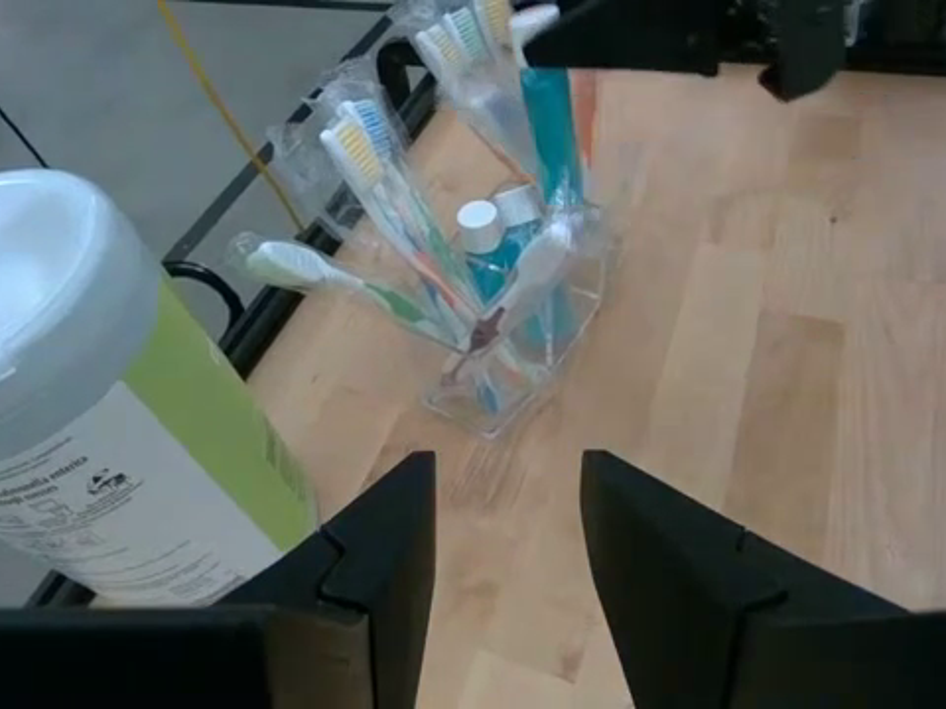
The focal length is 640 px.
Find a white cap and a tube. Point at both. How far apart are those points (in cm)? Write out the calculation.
White cap: pixel (483, 223), depth ~ 33.9 cm
Tube: pixel (554, 130), depth ~ 31.4 cm
Offset in the image plane ~ 5.3 cm
Depth offset = 33.9 - 31.4 = 2.5 cm
Total distance = sqrt(offset in the image plane**2 + depth offset**2) = sqrt(5.3**2 + 2.5**2) = 5.9 cm
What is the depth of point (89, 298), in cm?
18.3
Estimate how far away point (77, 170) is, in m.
2.242
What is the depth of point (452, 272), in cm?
31.9
